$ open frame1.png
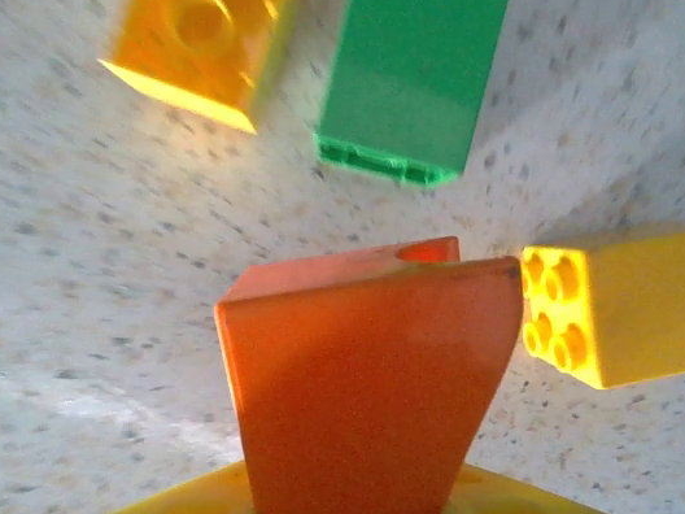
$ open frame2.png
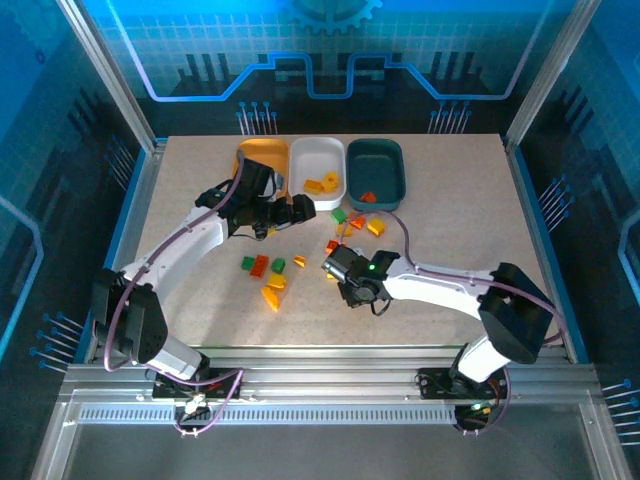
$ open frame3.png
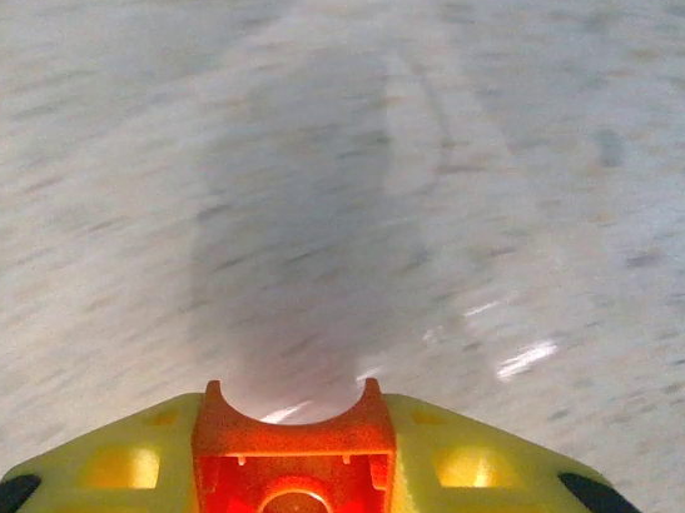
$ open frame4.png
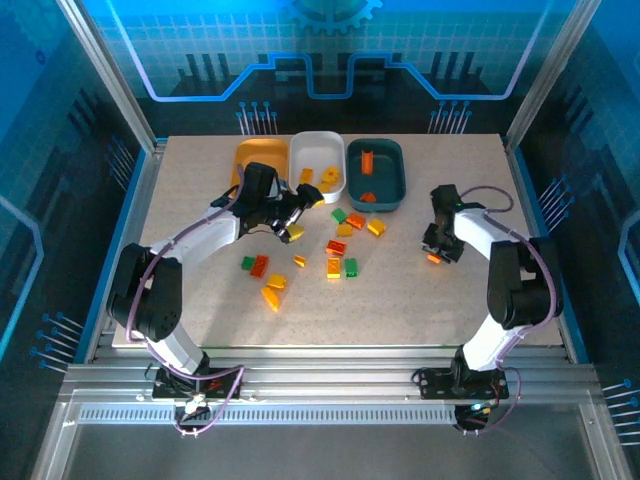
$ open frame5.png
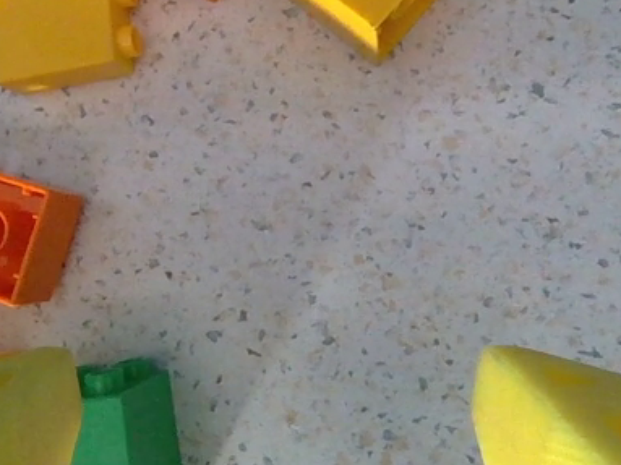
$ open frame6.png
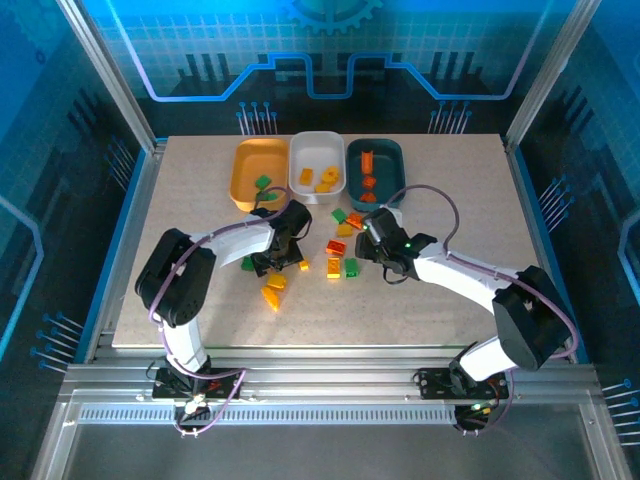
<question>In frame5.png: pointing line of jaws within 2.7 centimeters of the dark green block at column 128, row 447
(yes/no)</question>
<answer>no</answer>
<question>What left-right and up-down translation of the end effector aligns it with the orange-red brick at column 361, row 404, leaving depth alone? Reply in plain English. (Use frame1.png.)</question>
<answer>Shift it 0.1 centimeters to the right and 3.1 centimeters up.</answer>
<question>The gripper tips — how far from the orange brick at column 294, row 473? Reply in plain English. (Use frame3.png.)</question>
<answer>1.7 centimeters away.</answer>
